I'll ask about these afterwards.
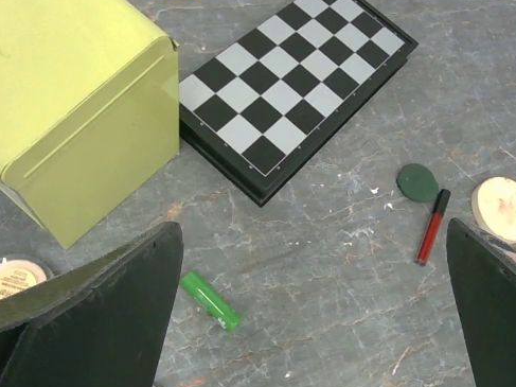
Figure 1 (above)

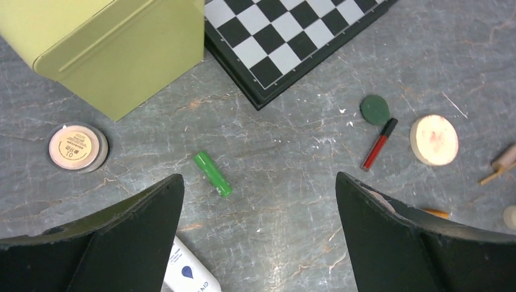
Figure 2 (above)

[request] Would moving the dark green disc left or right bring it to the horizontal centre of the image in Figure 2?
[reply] left
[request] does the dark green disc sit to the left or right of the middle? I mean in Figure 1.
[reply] right
